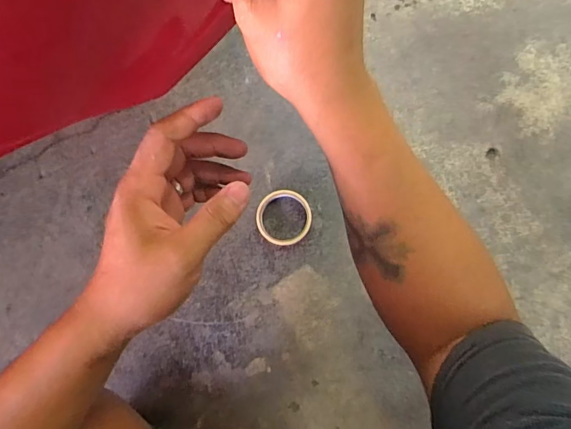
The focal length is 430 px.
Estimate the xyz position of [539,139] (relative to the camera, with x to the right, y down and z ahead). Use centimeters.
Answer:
(43.1, -12.7, 73.6)

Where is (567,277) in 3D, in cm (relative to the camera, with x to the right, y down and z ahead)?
(46.2, 10.3, 70.9)

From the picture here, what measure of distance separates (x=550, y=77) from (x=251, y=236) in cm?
58.0

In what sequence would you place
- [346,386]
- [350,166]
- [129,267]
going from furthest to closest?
[346,386], [350,166], [129,267]

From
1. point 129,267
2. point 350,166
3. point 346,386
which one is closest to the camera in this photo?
point 129,267

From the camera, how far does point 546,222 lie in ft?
2.38

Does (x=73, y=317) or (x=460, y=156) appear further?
(x=460, y=156)

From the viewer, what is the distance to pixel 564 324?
705mm

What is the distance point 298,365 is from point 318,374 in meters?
0.04

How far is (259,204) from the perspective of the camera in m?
0.73

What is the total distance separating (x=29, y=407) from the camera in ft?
0.91

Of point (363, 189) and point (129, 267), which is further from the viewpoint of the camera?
point (363, 189)

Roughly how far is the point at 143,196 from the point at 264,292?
0.48 meters

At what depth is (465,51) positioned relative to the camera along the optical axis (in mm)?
740

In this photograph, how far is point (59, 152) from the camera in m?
0.79

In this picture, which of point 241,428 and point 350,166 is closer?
point 350,166

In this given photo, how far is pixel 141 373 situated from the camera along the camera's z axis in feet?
2.40

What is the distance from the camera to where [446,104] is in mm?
737

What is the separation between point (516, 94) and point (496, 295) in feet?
1.81

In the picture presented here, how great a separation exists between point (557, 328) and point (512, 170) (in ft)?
0.88

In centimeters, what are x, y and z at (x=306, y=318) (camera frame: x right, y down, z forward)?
(3.6, 17.4, 72.5)

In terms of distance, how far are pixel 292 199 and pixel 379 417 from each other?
385 mm

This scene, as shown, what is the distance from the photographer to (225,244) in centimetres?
74.1
